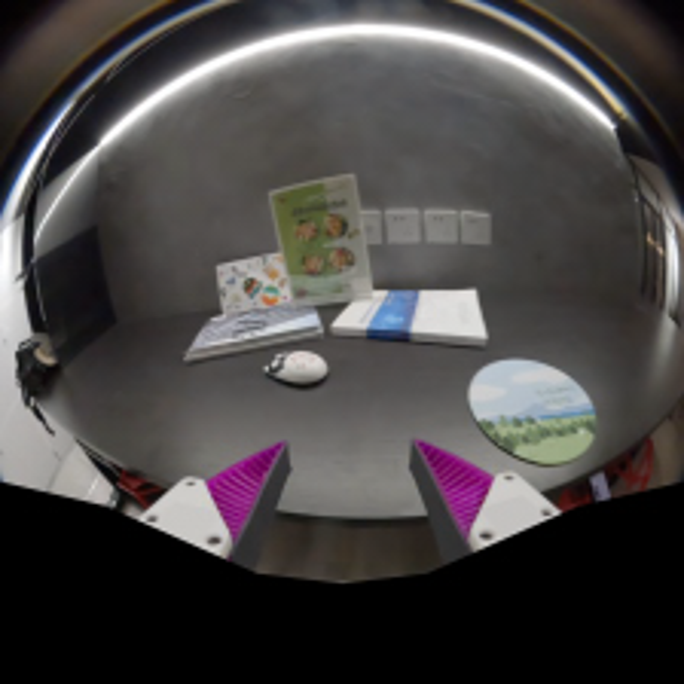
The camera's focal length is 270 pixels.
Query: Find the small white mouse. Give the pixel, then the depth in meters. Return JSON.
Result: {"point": [297, 367], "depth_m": 0.386}
